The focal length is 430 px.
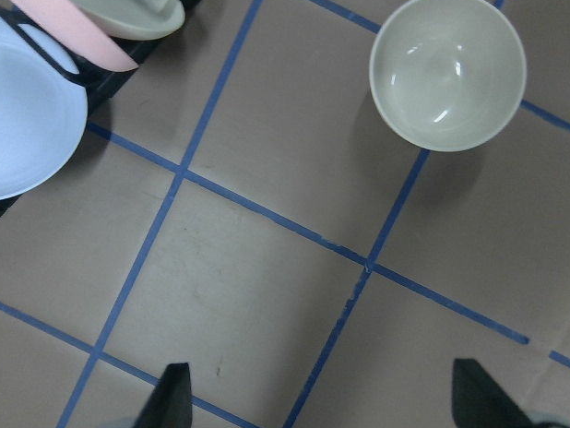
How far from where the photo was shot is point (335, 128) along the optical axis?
1.580ft

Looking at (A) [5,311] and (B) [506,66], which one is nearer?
(B) [506,66]

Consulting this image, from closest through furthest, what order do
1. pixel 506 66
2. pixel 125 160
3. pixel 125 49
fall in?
pixel 506 66, pixel 125 49, pixel 125 160

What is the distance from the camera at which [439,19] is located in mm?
433

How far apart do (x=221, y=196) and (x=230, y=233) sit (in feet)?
0.142

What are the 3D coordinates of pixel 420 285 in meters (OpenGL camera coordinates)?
(0.156, -0.083, -0.495)

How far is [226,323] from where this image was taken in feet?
1.640

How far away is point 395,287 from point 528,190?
0.610 feet

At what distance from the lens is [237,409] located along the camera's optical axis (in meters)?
0.508

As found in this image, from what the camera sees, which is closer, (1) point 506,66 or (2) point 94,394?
(1) point 506,66

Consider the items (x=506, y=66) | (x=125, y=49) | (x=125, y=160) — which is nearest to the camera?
(x=506, y=66)

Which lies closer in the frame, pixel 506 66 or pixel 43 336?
pixel 506 66

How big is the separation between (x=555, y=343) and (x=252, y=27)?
0.503 meters

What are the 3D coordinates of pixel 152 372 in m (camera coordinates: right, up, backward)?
(-0.157, -0.187, -0.505)

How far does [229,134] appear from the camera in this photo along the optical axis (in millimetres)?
483

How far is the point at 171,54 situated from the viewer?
1.562 feet

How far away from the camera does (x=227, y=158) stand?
19.10 inches

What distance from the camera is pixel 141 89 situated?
0.479 meters

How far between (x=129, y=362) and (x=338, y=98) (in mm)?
391

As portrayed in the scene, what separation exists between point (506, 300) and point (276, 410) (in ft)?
0.983

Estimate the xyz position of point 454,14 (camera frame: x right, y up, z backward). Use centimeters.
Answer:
(16.8, 19.8, -42.5)

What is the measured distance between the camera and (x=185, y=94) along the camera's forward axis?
0.480 m

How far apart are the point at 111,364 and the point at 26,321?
11.1 centimetres
